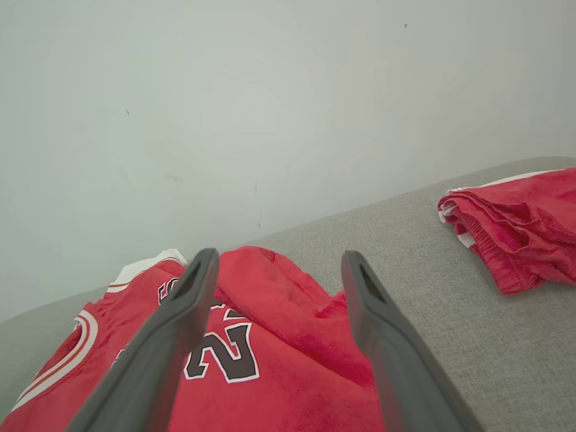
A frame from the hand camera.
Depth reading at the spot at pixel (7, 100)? 62.9 centimeters
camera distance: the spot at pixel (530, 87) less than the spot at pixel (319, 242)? no
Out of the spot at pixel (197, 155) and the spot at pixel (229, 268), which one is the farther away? the spot at pixel (197, 155)
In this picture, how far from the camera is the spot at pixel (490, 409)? 17.9 centimeters
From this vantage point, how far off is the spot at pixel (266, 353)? 23.6 centimeters
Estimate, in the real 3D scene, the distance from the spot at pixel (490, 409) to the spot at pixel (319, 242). 23.9 centimeters
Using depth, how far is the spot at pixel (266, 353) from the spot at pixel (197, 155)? 53.8 centimeters
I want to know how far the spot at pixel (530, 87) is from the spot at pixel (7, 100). 107.5 centimeters
